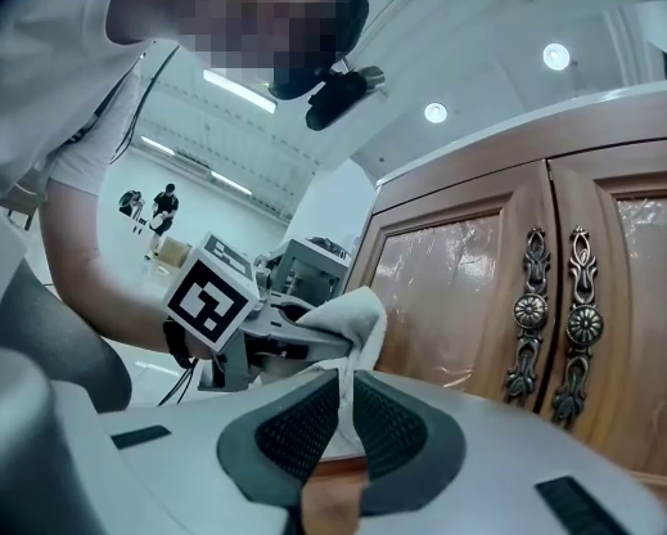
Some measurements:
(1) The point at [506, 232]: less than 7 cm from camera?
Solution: No
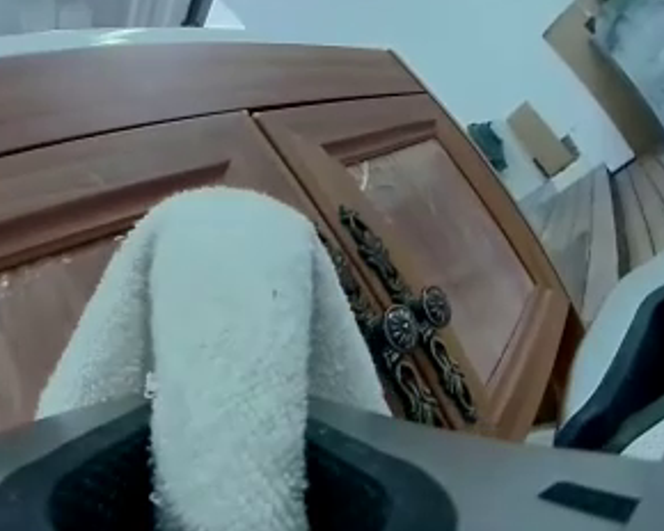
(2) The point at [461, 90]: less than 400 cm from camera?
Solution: Yes
